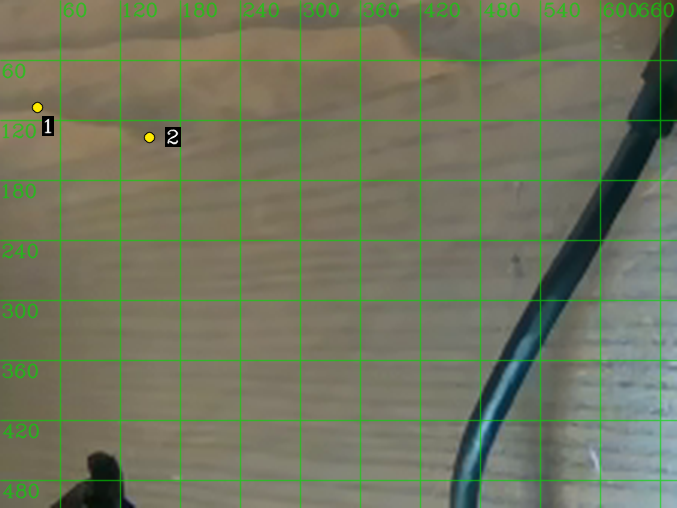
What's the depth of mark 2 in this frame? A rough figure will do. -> 227 mm.
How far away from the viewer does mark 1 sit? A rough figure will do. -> 251 mm.
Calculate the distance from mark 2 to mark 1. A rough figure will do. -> 41 mm.
